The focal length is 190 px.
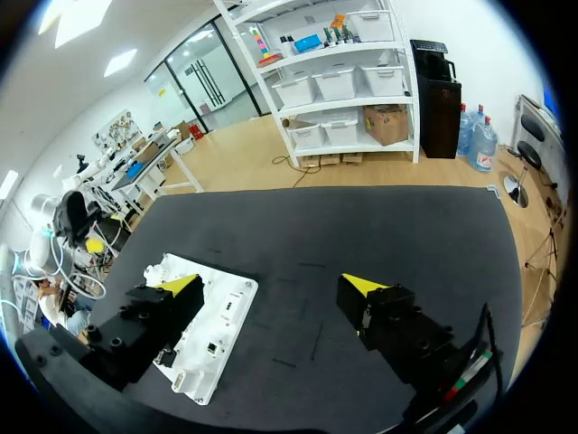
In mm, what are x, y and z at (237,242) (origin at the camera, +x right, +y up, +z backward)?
(-85, -64, -387)

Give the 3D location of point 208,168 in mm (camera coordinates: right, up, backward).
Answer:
(-955, 586, -2415)

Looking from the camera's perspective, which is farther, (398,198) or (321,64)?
(321,64)

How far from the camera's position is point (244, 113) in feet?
9.981

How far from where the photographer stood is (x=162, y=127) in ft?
10.036

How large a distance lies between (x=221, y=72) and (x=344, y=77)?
251.3 cm

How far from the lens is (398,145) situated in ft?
3.893

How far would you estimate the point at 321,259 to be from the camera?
0.293 meters

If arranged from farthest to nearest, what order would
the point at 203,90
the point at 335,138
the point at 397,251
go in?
1. the point at 203,90
2. the point at 335,138
3. the point at 397,251

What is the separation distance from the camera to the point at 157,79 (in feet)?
8.433

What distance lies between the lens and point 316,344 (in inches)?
8.12

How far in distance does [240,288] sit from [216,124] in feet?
12.234

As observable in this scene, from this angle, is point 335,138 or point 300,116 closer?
point 335,138

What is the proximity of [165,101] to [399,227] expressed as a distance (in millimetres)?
4399

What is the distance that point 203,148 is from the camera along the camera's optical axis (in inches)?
122.13

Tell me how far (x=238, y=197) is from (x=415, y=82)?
130.4 cm

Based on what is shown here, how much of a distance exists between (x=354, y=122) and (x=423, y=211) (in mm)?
1201

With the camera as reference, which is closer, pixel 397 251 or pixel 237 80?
pixel 397 251

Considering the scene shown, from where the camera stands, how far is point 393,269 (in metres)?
0.231

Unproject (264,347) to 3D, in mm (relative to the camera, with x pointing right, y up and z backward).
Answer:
(-22, -196, -225)

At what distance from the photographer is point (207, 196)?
0.568m

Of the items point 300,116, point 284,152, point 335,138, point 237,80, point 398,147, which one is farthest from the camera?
point 237,80

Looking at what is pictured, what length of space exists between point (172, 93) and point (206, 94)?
84.9 centimetres
